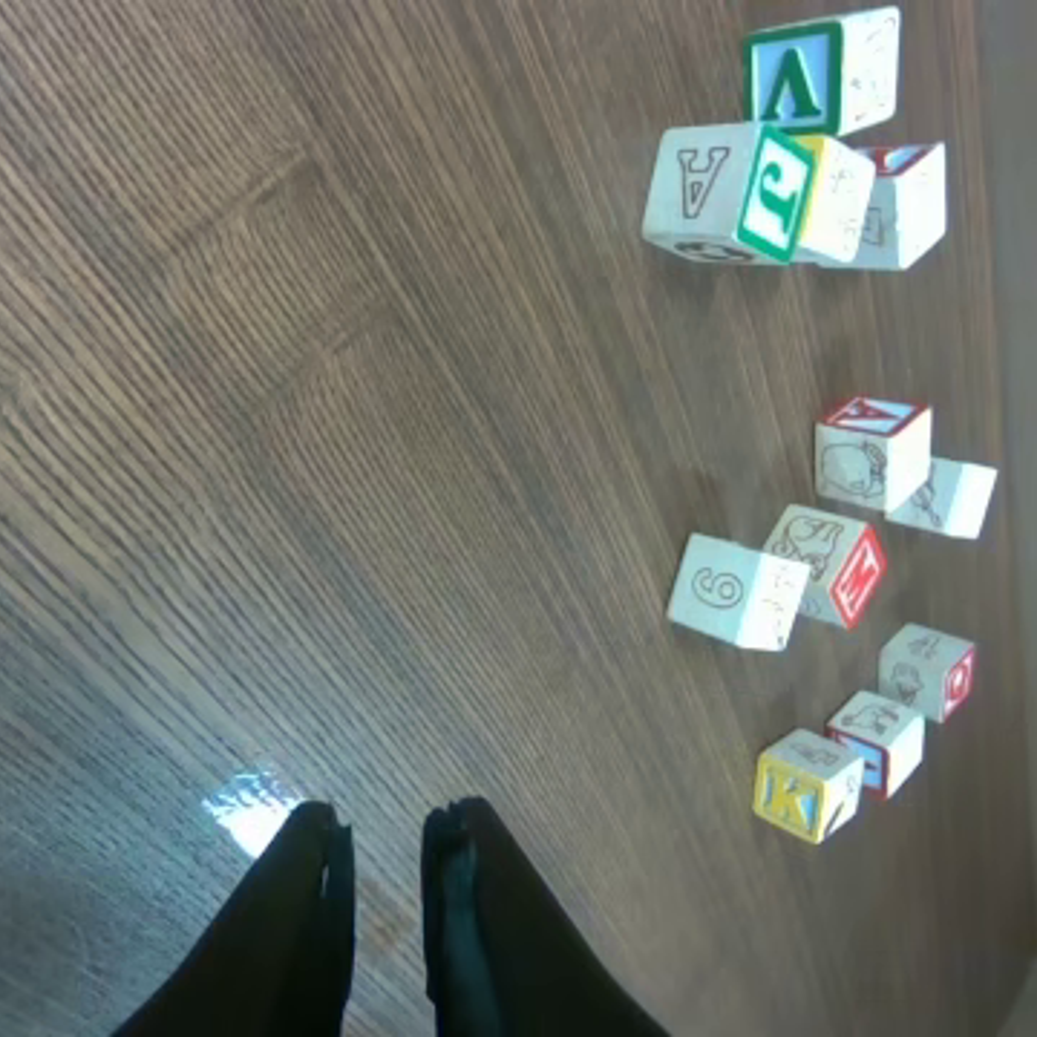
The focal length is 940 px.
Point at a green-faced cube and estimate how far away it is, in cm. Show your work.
Pixel: (733, 171)
Opposite edges: (654, 178), (804, 208)
Apparent size = √((804 − 654)² + (208 − 178)²) = 153 px
Real size ≈ 4.0 cm
Distance from the camera = focal length × real size ÷ apparent size = 940 × 4.0 ÷ 153 = 24.6 cm
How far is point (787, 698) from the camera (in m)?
0.382
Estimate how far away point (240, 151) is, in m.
0.180
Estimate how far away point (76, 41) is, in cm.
15.8
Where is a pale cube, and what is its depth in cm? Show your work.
Pixel: (926, 661)
Opposite edges: (908, 705), (943, 635)
Apparent size = √((943 − 908)² + (705 − 635)²) = 78 px
Real size ≈ 3.6 cm
Distance from the camera = focal length × real size ÷ apparent size = 940 × 3.6 ÷ 78 = 43.4 cm
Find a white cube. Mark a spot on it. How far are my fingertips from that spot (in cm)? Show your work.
Where the fingertips would meet: pixel (389, 851), depth ≈ 9.5 cm
White cube: pixel (738, 586), depth ≈ 29.2 cm
Forward = object depth − fingertip depth = 29.2 − 9.5 = 19.7 cm
Right of the fingertips ≈ 10.7 cm
Down from the fingertips ≈ -1.3 cm
Straight-line distance = √(forward² + right² + down²) = √(19.7² + 10.7² + (-1.3)²) = 22.5 cm
